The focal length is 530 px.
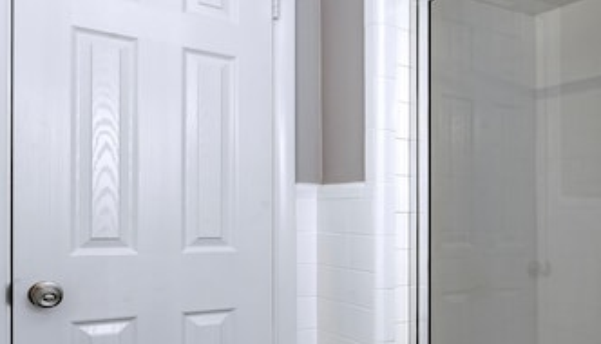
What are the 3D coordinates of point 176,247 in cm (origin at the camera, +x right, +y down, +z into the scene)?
(-33, 20, 143)

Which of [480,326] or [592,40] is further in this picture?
[480,326]

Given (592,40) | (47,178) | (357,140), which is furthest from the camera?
(357,140)

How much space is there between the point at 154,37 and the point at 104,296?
67cm

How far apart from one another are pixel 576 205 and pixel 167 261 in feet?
3.32

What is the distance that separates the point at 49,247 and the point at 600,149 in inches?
49.2

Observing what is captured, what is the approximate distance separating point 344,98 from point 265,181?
34 cm

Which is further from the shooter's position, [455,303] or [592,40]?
[455,303]

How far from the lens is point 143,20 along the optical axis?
144 cm

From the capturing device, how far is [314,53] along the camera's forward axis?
5.57 feet

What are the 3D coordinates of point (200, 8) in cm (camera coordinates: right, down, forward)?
(-27, -44, 152)

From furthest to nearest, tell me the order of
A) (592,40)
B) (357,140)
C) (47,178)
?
(357,140) → (47,178) → (592,40)

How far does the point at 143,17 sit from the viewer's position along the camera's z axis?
144 centimetres

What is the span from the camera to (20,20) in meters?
1.30

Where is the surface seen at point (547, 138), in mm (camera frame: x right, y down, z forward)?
(567, -76, 1178)

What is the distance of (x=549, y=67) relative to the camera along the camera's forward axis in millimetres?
1185

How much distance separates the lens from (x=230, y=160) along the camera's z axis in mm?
1524

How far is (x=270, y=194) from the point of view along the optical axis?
1.57 m

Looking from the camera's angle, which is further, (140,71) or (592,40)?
(140,71)

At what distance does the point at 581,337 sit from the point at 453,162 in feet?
1.82

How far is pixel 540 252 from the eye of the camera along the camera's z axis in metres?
1.17

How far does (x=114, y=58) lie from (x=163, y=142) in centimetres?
23

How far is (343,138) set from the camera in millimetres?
1595
